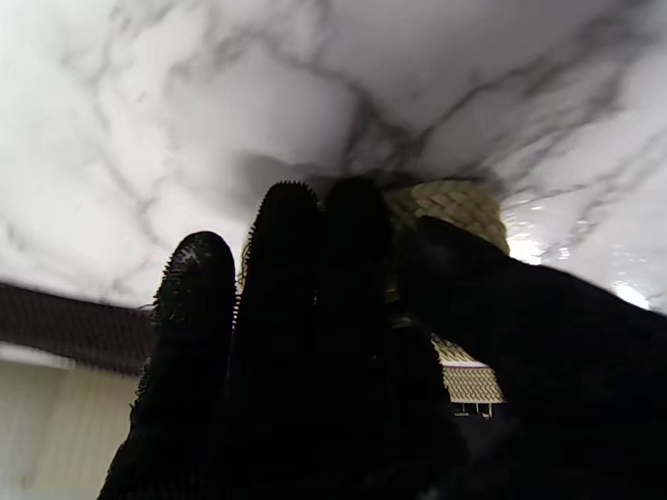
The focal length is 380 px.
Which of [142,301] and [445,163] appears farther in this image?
[142,301]

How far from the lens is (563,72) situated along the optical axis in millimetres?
88

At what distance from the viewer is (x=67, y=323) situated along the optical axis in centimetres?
22.1

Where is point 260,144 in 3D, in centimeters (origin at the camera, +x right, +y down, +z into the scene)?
(-2.1, -3.1, 11.1)

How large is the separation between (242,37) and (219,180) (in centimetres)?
5.3

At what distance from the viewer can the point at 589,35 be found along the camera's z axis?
8.0 centimetres

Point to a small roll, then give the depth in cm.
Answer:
(447, 205), 11.2 cm

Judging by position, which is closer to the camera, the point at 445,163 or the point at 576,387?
the point at 576,387

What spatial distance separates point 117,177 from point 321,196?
0.223ft

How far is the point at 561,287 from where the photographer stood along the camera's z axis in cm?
6.7

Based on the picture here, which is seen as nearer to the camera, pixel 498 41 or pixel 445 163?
pixel 498 41

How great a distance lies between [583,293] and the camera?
65 mm

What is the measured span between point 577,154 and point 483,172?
1.03 inches

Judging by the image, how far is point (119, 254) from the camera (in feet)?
0.573

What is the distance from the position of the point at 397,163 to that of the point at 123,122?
0.078 meters

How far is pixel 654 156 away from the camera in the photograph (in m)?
0.111

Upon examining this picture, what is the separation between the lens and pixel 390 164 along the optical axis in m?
0.115

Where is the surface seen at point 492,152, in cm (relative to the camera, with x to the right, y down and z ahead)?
(4.7, -2.8, 11.1)
